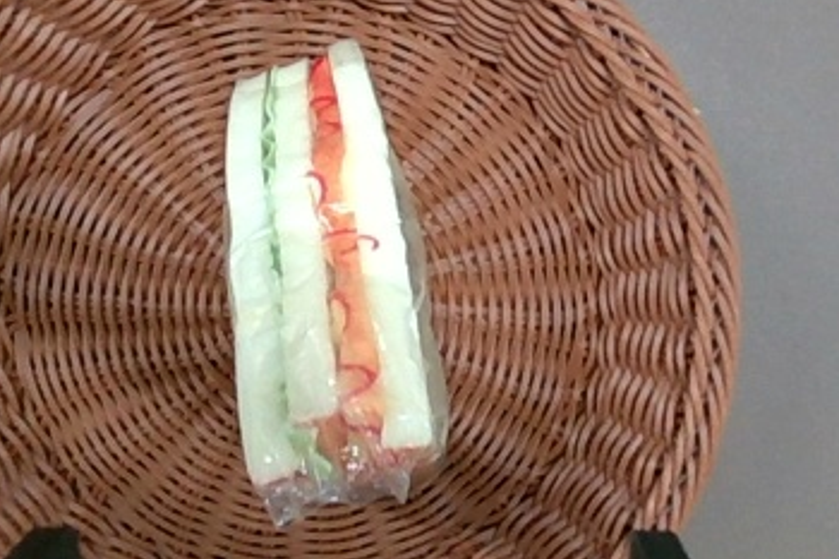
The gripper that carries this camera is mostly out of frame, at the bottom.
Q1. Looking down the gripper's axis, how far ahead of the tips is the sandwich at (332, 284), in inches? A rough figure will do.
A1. 4

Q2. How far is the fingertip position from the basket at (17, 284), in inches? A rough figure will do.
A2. 9

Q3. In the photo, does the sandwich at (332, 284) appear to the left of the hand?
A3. Yes

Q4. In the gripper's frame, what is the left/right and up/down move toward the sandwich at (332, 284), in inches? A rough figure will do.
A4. left 1, up 1

